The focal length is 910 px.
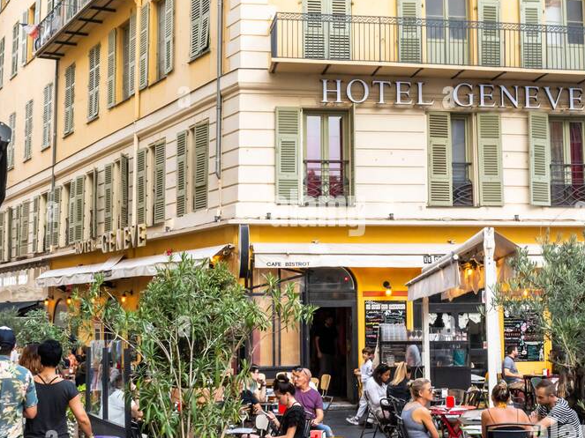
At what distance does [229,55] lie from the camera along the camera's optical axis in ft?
64.5

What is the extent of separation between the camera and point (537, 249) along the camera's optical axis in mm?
18653

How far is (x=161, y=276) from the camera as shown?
8.62 m

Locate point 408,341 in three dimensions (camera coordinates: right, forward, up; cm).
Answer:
(239, 1870, -253)

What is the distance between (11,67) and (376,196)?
73.4 feet

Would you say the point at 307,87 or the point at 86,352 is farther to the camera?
the point at 307,87

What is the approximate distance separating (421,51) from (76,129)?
13251 mm

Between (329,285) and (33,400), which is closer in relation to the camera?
(33,400)

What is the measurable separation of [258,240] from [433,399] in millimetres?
6177

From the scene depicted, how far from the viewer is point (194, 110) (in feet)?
68.4

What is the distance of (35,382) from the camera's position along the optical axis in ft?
25.1

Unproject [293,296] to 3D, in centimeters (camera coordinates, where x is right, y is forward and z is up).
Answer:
(1, 892, -76)

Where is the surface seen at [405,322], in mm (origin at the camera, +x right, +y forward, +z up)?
(2374, 19028, -2188)

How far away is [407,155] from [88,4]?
1097 centimetres

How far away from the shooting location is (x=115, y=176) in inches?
996

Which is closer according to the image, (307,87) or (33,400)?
(33,400)

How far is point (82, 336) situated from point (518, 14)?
518 inches

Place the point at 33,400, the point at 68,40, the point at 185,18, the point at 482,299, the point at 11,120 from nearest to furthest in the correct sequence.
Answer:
the point at 33,400, the point at 482,299, the point at 185,18, the point at 68,40, the point at 11,120

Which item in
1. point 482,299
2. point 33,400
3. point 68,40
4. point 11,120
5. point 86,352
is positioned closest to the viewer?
point 33,400

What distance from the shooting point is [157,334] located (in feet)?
27.1

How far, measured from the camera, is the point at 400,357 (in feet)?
61.3

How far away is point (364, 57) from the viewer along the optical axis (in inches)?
766

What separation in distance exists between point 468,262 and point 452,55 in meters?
8.19
